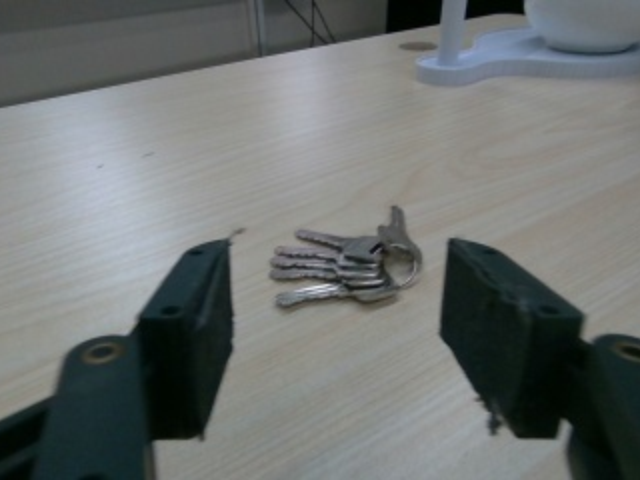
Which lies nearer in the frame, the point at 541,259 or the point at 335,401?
the point at 335,401

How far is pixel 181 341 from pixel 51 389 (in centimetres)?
12.3

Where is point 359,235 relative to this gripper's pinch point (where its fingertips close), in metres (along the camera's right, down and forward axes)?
(0.015, -0.010, 0.121)

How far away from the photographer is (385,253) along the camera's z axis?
0.718 feet

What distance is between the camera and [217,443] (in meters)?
0.138

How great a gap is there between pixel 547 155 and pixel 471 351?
29.1 cm

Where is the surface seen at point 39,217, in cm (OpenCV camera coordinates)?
(-16.7, -1.4, 25.1)

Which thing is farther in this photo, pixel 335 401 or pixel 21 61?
pixel 21 61

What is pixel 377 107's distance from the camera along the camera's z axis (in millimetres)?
412

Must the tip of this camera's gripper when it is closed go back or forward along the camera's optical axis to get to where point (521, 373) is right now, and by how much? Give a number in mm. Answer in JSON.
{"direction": "back", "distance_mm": 44}

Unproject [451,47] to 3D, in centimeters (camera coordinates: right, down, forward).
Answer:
(13.0, -19.2, 43.5)

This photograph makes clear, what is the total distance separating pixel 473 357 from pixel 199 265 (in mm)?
56

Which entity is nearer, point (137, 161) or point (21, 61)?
point (137, 161)

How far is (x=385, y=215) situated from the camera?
253mm

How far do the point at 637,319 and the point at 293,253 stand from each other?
0.154 meters

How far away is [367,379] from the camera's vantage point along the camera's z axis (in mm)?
160

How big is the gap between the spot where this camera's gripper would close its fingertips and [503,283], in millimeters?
45

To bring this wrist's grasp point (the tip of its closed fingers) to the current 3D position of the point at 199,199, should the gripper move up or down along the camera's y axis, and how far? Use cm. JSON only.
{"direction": "up", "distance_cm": 3.3}

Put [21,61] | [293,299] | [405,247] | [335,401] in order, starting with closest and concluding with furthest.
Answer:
1. [335,401]
2. [293,299]
3. [405,247]
4. [21,61]

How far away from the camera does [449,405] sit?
0.151 metres

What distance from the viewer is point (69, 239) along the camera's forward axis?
0.231 meters

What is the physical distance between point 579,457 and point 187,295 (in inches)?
2.61

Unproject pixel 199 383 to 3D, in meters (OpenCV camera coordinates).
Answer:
(-0.020, 0.023, 0.070)

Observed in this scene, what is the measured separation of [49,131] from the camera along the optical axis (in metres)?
0.360

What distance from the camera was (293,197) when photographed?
10.64 inches

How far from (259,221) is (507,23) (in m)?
0.618

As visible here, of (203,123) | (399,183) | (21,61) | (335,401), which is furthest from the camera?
(21,61)
